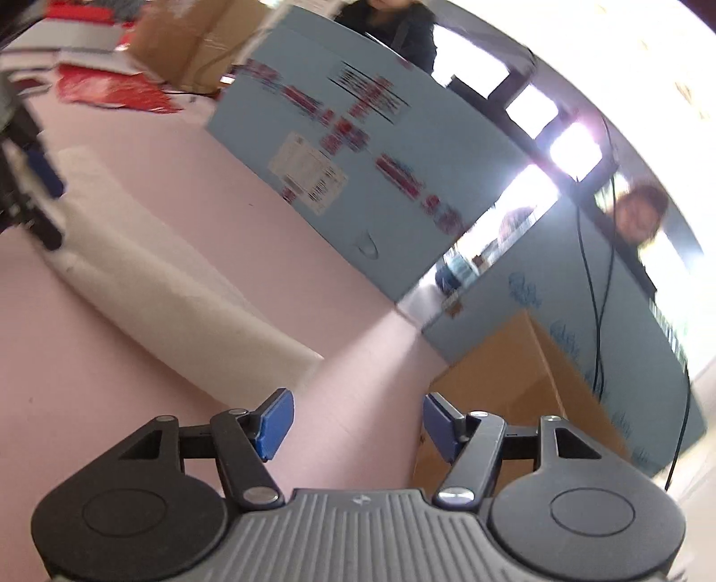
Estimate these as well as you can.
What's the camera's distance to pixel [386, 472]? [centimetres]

26.2 centimetres.

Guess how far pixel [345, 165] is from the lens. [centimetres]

43.6 centimetres.

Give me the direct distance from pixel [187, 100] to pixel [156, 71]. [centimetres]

20.0 centimetres.

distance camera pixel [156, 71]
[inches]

21.7 inches.

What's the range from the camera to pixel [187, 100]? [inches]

21.6 inches.

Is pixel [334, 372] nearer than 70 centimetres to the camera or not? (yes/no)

Yes.

